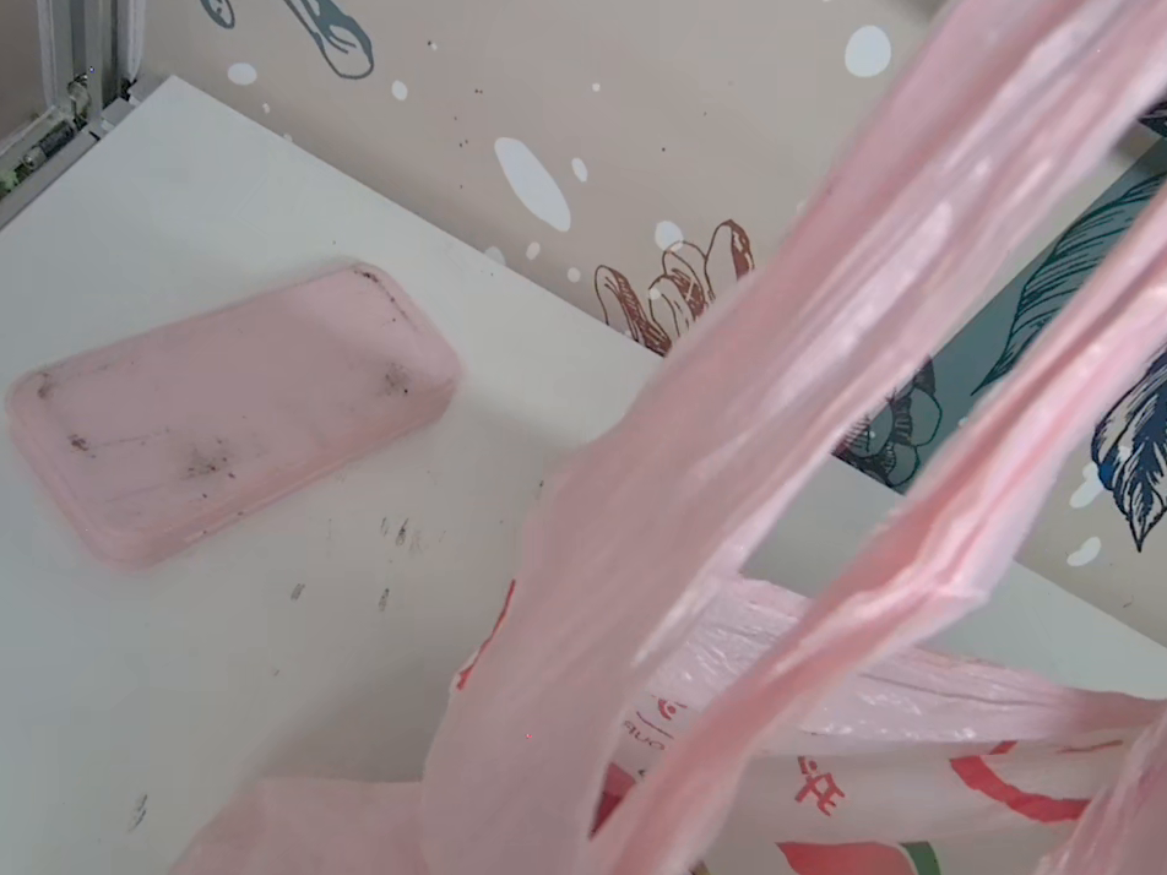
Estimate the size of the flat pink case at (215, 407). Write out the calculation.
Actual size ≈ 20.4 cm
Edge pixels: (47, 492), (418, 306)
Size in the image = sqrt((418 - 47)^2 + (492 - 306)^2) = 415 px
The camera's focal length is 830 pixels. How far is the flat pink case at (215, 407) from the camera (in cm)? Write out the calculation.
Depth = focal length * actual size / size in the image = 830 * 20.4 / 415 = 40.8 cm
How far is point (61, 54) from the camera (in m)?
0.494
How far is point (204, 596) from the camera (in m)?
0.364
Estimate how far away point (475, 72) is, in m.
0.484
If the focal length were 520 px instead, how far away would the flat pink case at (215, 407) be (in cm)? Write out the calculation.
Depth = focal length * actual size / size in the image = 520 * 20.4 / 415 = 25.6 cm
